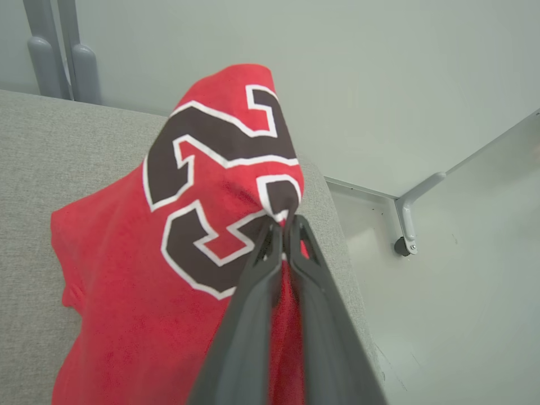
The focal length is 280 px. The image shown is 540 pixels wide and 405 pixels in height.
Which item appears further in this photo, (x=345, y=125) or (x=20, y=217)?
(x=345, y=125)

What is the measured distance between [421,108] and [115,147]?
0.68 m

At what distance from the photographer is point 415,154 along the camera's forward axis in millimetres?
827

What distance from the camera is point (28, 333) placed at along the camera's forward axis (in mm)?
192

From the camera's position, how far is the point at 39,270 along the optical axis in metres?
0.21

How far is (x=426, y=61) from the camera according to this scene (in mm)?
569

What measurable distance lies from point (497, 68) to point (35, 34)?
0.93 m

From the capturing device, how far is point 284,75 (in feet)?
1.95

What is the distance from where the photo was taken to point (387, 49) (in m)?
0.55

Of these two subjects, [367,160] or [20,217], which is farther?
[367,160]

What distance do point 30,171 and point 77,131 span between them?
0.207 ft

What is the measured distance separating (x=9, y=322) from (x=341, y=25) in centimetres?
61.3

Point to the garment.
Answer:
[129,315]

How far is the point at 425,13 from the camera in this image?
0.49 meters

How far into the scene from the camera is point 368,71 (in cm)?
58.8

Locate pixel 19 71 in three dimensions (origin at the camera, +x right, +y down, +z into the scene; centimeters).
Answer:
(-49.9, -26.2, 53.5)

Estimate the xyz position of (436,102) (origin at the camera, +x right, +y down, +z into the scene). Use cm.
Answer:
(40.6, -24.5, 65.9)

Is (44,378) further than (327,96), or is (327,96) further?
(327,96)
